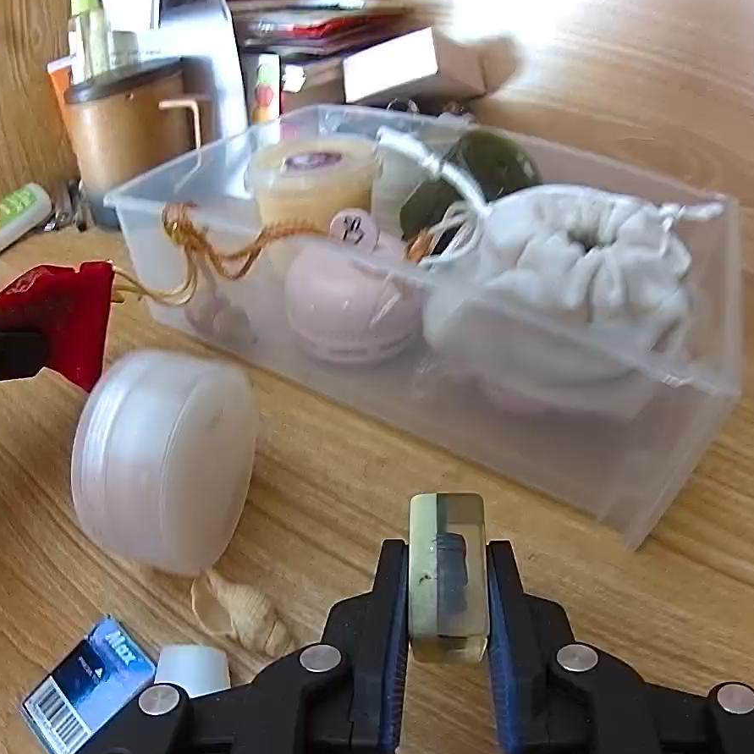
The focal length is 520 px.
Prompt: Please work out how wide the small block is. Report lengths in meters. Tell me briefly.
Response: About 0.016 m across.

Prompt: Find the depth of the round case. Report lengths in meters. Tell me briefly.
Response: The camera is 0.115 m from the round case.

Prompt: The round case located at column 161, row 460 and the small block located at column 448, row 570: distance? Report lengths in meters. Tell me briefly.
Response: roughly 0.074 m

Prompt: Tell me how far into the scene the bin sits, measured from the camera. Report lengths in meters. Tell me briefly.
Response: Roughly 0.126 m.

